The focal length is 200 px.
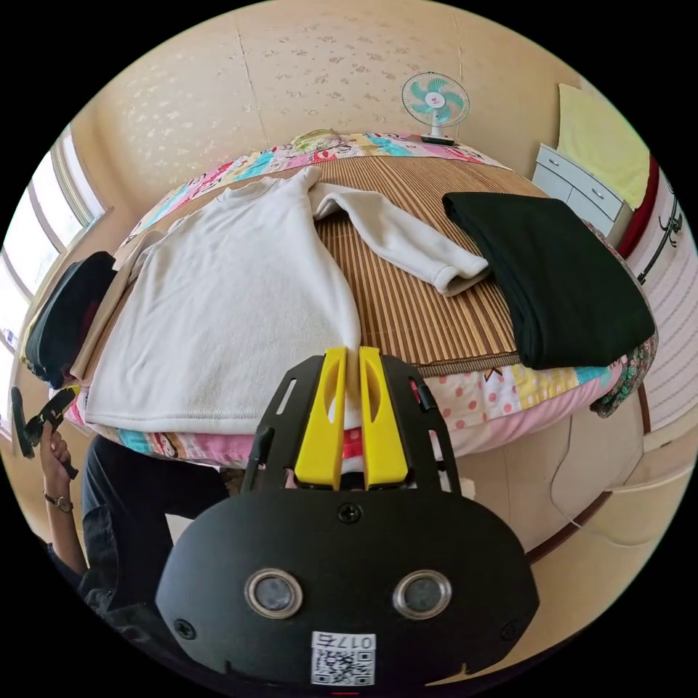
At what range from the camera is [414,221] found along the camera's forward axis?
0.344m

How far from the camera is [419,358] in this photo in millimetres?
233

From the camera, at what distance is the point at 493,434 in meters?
0.215

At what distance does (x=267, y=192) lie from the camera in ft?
1.672

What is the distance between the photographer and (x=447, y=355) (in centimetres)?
23.2

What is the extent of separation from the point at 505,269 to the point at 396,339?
204 millimetres

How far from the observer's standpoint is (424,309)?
0.265 m

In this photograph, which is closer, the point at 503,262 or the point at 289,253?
the point at 503,262

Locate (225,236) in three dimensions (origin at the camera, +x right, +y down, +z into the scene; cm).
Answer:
(-31.8, -30.4, 40.6)

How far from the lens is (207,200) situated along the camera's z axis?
637 millimetres

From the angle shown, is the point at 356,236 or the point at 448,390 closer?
the point at 448,390

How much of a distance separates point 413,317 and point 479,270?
0.147 meters

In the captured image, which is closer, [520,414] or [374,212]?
[520,414]

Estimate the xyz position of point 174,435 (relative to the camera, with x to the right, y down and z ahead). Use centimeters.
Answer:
(-25.3, 11.3, 21.3)

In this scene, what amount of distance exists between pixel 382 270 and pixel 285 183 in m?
0.560

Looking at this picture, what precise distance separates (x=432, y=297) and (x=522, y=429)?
23.4 cm

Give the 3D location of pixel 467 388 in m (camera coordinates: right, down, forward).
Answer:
(0.142, 0.038, 0.219)

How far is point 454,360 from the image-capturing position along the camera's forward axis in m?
0.228

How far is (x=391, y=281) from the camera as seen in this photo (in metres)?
0.293

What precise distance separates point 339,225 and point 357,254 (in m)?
0.118

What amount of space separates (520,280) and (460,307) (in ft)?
0.324
